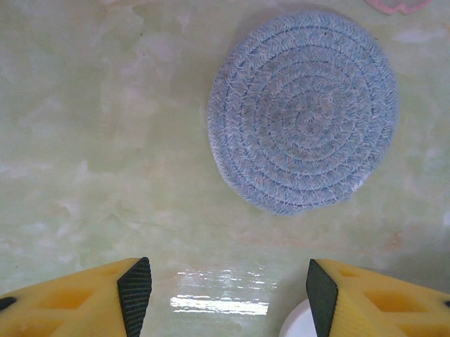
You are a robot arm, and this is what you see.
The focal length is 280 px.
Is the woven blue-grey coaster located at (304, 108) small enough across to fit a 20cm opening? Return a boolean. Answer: true
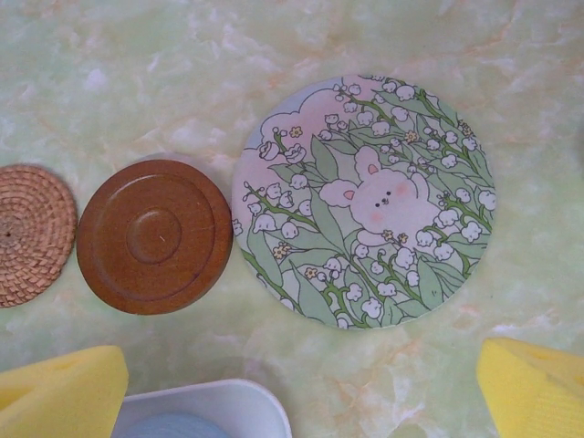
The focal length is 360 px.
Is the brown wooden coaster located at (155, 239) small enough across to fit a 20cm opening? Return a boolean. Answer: true
